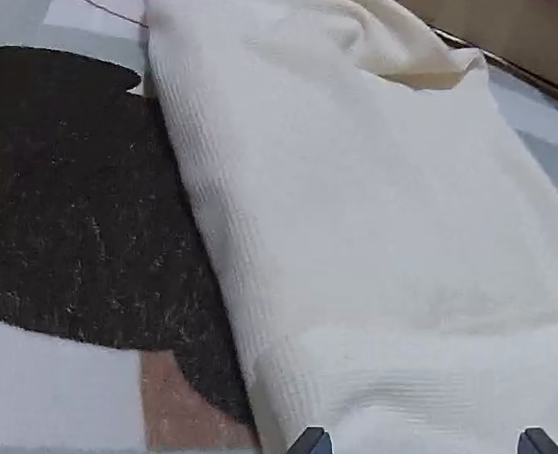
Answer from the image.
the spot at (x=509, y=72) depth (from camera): 57.5 centimeters
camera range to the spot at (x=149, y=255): 24.2 centimeters
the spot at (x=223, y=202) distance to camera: 24.3 centimeters
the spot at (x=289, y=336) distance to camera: 21.0 centimeters
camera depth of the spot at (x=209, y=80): 27.7 centimeters
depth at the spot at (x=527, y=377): 24.0 centimeters
